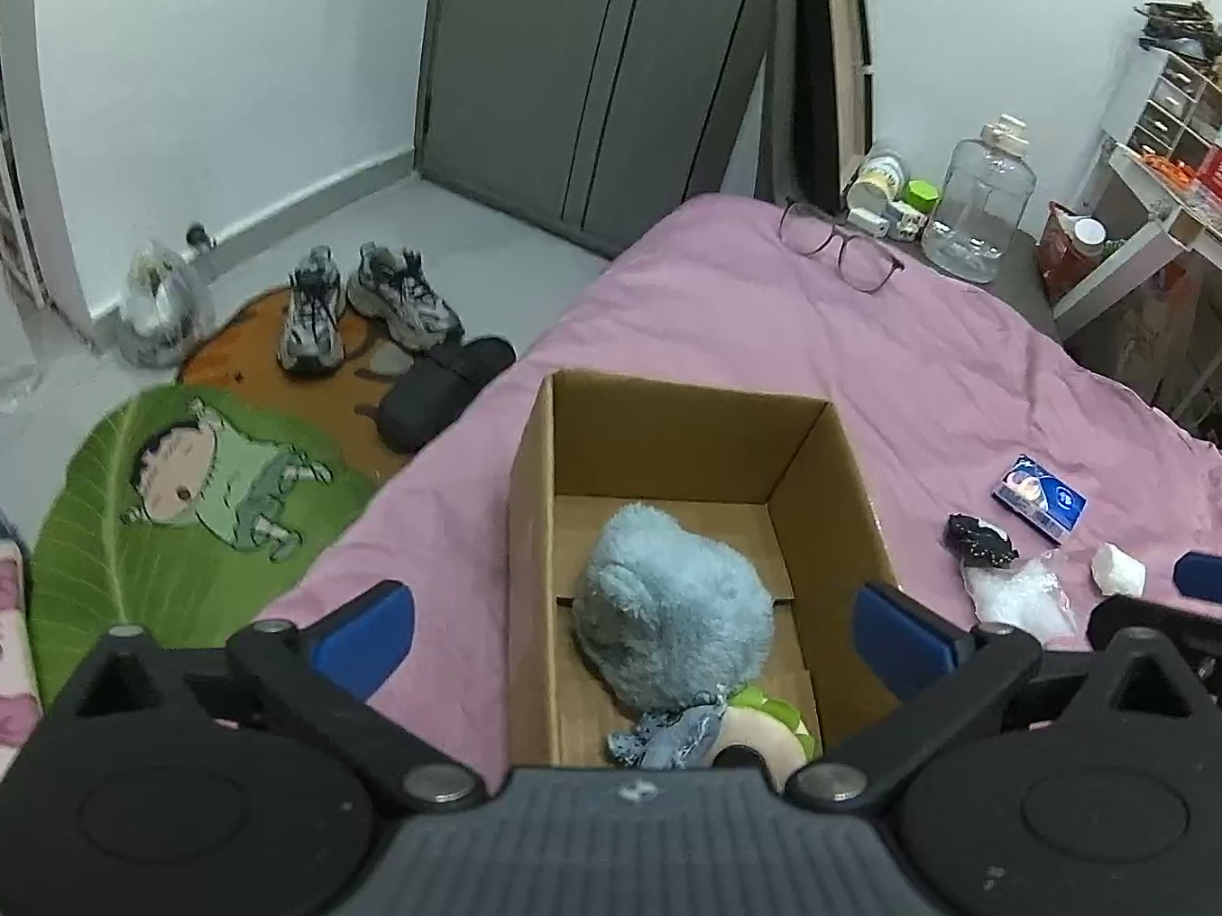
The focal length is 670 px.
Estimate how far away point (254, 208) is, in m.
1.170
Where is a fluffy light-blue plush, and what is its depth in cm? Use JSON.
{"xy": [670, 608], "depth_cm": 27.1}
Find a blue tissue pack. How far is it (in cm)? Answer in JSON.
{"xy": [1031, 490], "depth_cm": 45.7}
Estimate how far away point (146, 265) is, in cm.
86.2
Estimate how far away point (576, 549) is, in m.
0.360
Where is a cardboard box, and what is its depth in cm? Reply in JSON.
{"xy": [760, 473], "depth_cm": 38.7}
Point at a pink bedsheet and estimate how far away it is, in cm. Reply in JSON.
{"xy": [941, 384], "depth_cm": 55.0}
